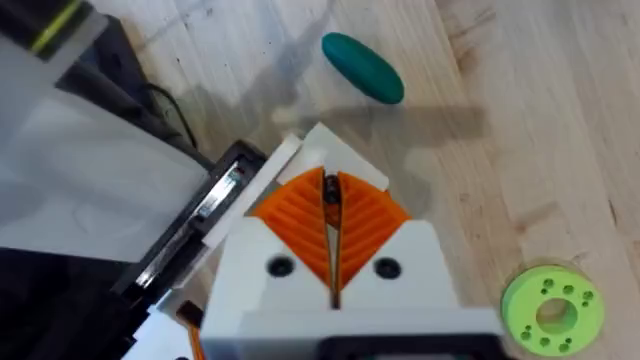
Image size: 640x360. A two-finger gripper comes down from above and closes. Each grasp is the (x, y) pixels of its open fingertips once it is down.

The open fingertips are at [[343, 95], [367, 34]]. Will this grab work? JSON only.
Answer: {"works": true}

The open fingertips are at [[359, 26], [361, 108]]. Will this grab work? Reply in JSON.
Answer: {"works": true}

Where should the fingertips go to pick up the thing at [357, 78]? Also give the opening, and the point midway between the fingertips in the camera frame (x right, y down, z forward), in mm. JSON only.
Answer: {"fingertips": [[343, 92], [384, 45]], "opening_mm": 56, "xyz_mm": [37, -99, 343]}

